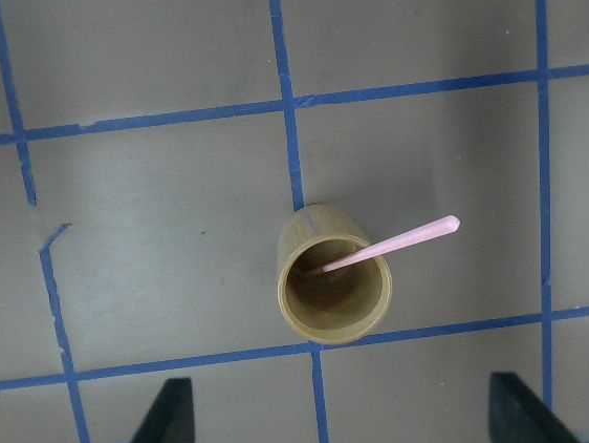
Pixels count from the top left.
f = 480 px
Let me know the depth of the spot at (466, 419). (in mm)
514 millimetres
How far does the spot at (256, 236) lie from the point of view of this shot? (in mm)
467 millimetres
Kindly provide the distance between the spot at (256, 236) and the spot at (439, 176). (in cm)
18.5 centimetres
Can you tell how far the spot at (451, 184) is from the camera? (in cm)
46.1 centimetres
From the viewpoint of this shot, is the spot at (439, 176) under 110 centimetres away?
Yes
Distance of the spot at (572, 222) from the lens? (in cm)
47.1 centimetres
